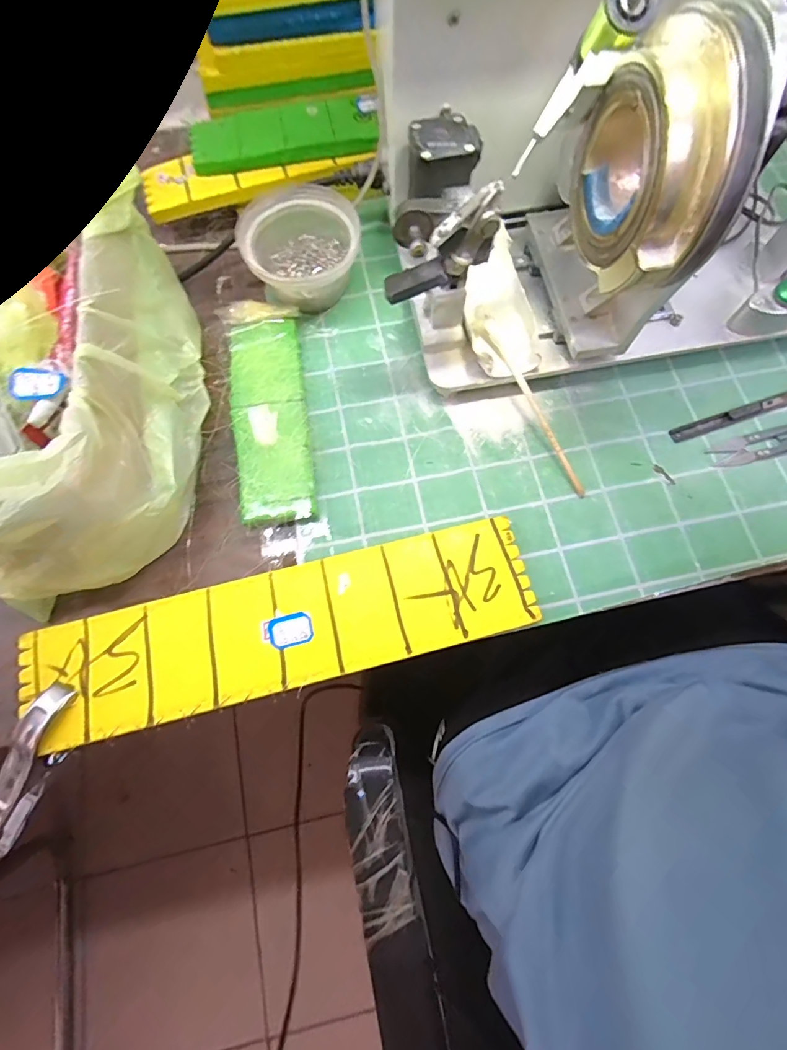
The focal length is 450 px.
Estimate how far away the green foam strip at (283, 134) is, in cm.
42.2
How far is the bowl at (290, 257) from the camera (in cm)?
39.7
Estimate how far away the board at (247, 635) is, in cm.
31.1
